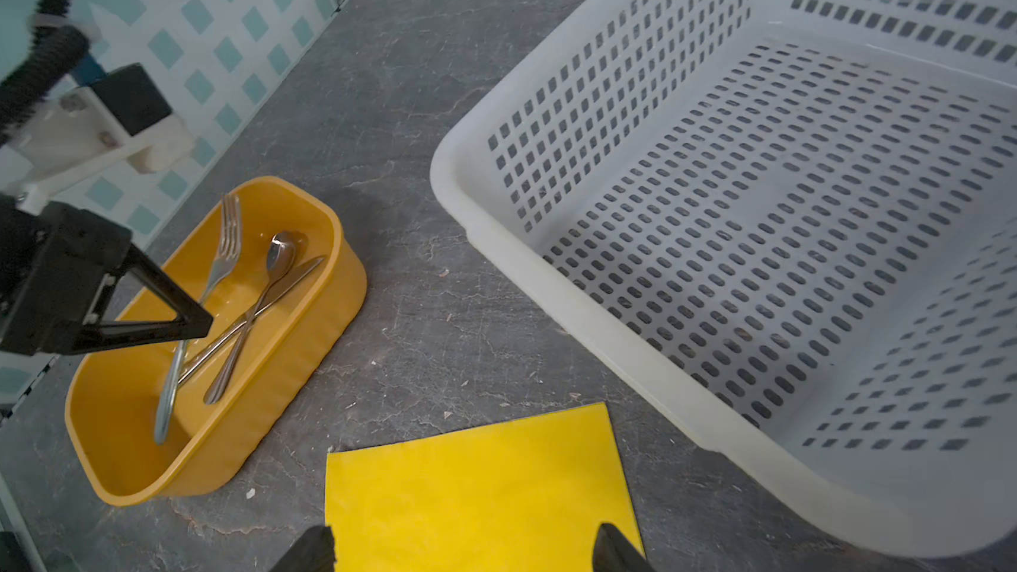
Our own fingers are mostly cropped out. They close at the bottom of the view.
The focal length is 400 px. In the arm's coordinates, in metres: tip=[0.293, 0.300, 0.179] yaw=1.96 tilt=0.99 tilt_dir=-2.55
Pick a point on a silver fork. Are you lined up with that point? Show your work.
Silver fork: pixel (229, 251)
Where the gripper would land, going straight down: (539, 554)
Error right in the picture: about -0.242 m
Error up in the picture: about 0.220 m
Picture right, in the arm's axes = (cos(yaw), sin(yaw)) = (cos(1.96), sin(1.96)) = (-0.379, 0.925)
Picture up, in the arm's axes = (-sin(yaw), cos(yaw)) = (-0.925, -0.379)
Move = error right * picture right + error up * picture up = -0.242 * (-0.379, 0.925) + 0.220 * (-0.925, -0.379) = (-0.112, -0.307) m
New position = tip + move = (0.293, 0.300) + (-0.112, -0.307) = (0.181, -0.007) m
Distance to move = sqrt((-0.112)^2 + (-0.307)^2) = 0.327 m
Lined up (within 0.02 m)? 0.327 >= 0.02, so no
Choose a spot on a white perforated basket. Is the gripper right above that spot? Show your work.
White perforated basket: pixel (746, 175)
Where the gripper would land, going straight down: (539, 554)
Error right in the picture: about 0.168 m
Error up in the picture: about 0.220 m
Picture right, in the arm's axes = (cos(yaw), sin(yaw)) = (cos(1.96), sin(1.96)) = (-0.379, 0.925)
Picture up, in the arm's axes = (-sin(yaw), cos(yaw)) = (-0.925, -0.379)
Move = error right * picture right + error up * picture up = 0.168 * (-0.379, 0.925) + 0.220 * (-0.925, -0.379) = (-0.267, 0.072) m
New position = tip + move = (0.293, 0.300) + (-0.267, 0.072) = (0.026, 0.372) m
Distance to move = sqrt((-0.267)^2 + 0.072^2) = 0.277 m
Lined up (within 0.02 m)? 0.277 >= 0.02, so no
